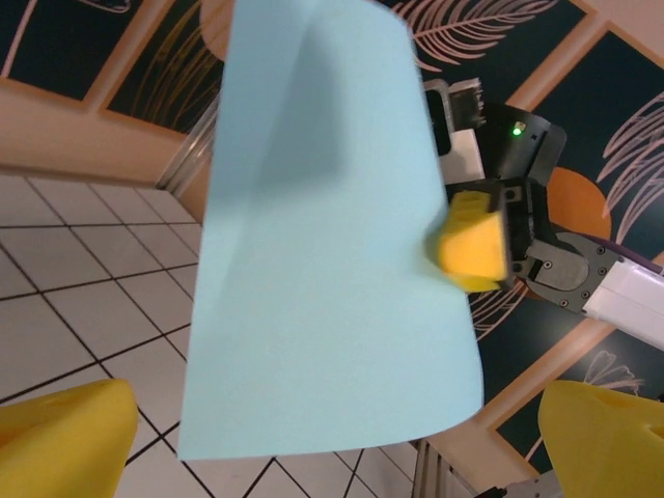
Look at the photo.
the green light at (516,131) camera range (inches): 12
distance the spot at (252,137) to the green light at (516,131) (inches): 9
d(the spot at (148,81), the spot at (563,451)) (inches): 29
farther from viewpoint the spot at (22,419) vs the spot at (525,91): spot at (525,91)
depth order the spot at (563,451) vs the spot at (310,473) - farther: spot at (310,473)
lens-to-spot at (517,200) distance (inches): 10
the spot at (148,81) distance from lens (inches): 26
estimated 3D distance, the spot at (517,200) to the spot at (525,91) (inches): 21
